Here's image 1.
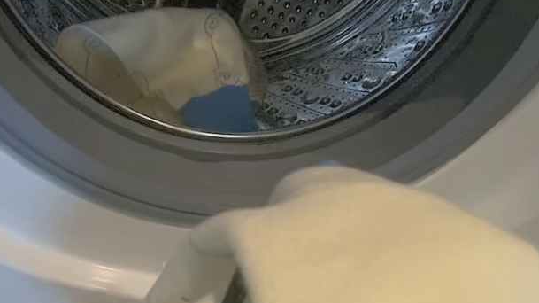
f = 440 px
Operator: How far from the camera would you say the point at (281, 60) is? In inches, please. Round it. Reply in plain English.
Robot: 22 in.
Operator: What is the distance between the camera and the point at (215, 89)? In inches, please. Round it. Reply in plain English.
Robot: 16 in, roughly.
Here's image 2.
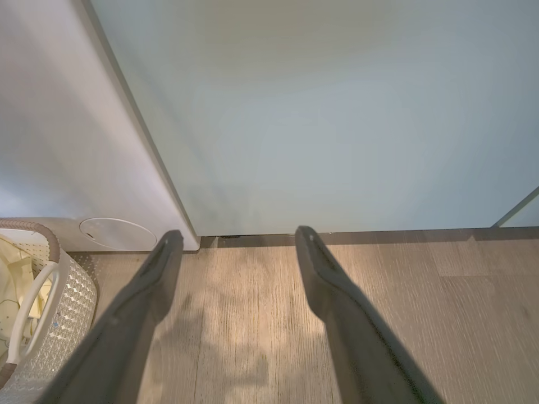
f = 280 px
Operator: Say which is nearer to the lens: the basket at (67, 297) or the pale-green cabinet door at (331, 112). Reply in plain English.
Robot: The closer one is the pale-green cabinet door.
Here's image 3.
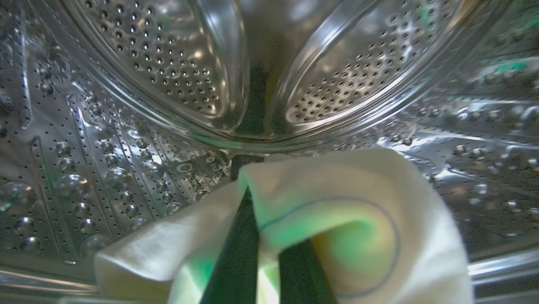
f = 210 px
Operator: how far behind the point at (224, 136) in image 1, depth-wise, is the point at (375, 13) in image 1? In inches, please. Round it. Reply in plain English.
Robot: 7 in, approximately.
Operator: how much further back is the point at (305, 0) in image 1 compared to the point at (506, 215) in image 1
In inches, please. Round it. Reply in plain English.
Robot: Close to 10 in.
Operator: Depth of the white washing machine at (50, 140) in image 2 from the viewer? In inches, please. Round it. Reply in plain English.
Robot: That's 9 in.
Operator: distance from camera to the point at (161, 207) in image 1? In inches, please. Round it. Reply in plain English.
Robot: That's 12 in.
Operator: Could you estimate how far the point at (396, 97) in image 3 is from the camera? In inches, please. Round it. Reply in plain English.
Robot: It's about 11 in away.
